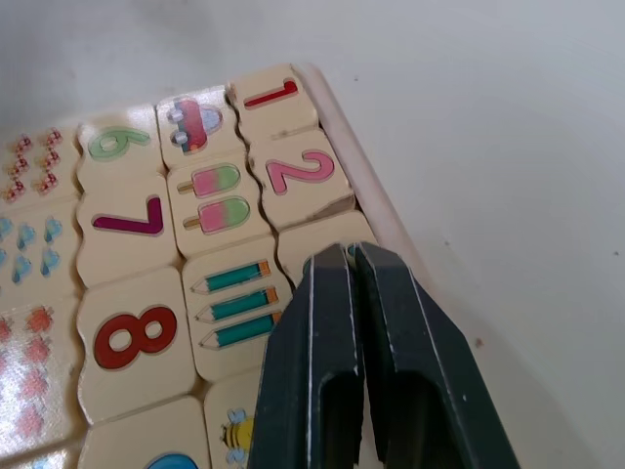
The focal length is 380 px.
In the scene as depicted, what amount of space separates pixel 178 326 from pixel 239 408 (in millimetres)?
26

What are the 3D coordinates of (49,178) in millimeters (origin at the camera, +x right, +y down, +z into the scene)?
(-88, -19, 127)

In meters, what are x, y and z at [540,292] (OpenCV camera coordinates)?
(0.061, 0.015, 0.100)

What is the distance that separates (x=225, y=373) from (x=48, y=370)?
0.045m

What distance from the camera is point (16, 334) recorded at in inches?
3.90

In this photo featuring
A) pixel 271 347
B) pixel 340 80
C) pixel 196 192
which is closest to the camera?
pixel 271 347

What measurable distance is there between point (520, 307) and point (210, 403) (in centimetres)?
8.1

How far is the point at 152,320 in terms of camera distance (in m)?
0.099

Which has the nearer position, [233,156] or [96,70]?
[233,156]

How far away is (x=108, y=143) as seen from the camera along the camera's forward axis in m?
0.133

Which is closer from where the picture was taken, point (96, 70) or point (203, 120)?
point (203, 120)

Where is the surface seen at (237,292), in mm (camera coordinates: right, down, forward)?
(-19, 15, 101)

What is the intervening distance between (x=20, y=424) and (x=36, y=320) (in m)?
0.025

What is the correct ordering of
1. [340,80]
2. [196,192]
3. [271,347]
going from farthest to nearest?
1. [340,80]
2. [196,192]
3. [271,347]

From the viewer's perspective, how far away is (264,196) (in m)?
0.117

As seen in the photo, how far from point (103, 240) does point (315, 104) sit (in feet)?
0.278

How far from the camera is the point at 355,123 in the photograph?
13.4 centimetres

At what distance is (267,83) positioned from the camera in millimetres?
144

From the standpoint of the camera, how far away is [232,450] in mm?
82

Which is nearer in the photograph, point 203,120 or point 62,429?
point 62,429

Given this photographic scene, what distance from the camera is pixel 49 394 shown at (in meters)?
0.091

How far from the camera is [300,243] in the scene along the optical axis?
10.8cm
